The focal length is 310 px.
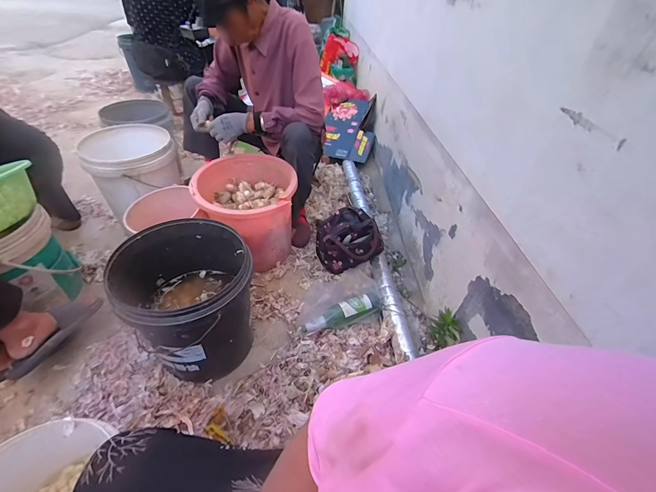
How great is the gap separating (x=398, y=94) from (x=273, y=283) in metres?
1.075

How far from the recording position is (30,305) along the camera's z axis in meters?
0.855

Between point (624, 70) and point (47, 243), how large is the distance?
134.3 centimetres

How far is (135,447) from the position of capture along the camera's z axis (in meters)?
0.363

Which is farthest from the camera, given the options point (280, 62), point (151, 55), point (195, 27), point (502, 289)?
point (151, 55)

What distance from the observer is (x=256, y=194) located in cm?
117.5

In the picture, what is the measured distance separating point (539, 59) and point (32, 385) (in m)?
1.454

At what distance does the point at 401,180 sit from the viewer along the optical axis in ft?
4.503

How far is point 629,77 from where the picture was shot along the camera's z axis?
44.9 centimetres

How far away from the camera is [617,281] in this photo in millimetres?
457

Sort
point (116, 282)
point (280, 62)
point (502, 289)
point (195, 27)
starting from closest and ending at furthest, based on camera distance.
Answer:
point (502, 289) → point (116, 282) → point (195, 27) → point (280, 62)

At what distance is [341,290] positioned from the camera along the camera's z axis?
1071 mm

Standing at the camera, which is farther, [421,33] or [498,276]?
[421,33]

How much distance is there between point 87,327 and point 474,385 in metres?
1.131

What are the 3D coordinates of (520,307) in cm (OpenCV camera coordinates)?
(40.3, 12.9, 64.1)

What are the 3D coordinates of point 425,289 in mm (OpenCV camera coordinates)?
(344, 155, 1076)

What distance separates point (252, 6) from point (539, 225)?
1.002 m

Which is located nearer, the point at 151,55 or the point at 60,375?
the point at 60,375

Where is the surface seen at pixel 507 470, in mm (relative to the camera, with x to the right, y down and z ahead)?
(87, 109, 148)

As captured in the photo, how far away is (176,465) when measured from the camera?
0.356 metres

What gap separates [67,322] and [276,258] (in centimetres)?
62.5

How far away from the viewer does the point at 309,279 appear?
3.727 ft

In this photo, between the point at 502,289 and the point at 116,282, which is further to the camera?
the point at 116,282
